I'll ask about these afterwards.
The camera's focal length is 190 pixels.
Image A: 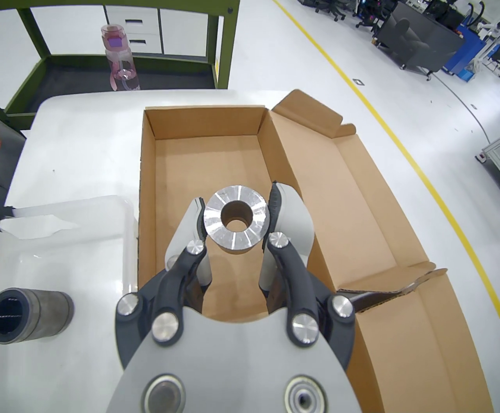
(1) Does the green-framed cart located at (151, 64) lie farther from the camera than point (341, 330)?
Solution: yep
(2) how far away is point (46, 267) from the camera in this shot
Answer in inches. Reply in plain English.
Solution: 9.4 in or so.
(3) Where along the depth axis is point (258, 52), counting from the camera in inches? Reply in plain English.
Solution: It's roughly 72.1 in from the lens.
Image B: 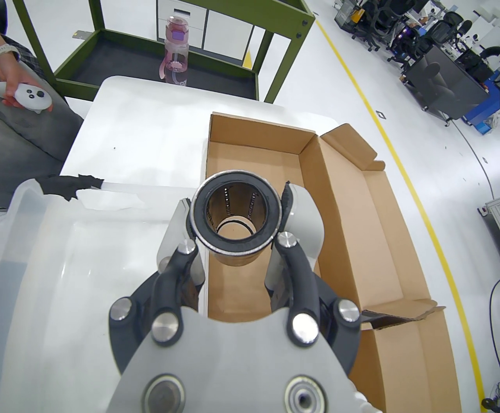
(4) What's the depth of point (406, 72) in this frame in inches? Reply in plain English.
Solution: It's 109.1 in away.
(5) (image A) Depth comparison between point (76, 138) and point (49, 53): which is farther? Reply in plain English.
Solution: Point (49, 53) is farther.
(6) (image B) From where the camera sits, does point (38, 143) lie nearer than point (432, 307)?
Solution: nope
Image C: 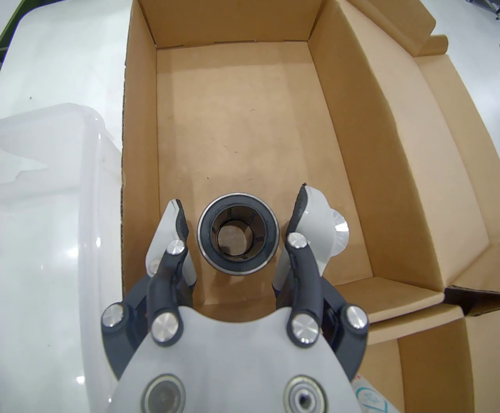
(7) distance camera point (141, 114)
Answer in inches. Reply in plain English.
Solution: The camera is 6.5 in from point (141, 114).
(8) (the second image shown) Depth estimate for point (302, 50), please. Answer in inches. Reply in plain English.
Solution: Looks like 83.8 in.
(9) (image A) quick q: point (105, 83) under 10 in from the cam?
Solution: nope
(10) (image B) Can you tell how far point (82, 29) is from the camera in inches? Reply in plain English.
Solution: Maybe 53.4 in.
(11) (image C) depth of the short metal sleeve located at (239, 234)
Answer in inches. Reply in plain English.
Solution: About 7.2 in.
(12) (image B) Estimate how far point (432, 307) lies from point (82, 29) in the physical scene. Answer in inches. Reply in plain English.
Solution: Just about 98.2 in.
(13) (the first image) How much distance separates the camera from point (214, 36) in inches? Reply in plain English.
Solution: It's roughly 26.4 in from the lens.
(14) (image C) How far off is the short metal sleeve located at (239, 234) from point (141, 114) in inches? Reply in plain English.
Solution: Straight line: 5.6 in.
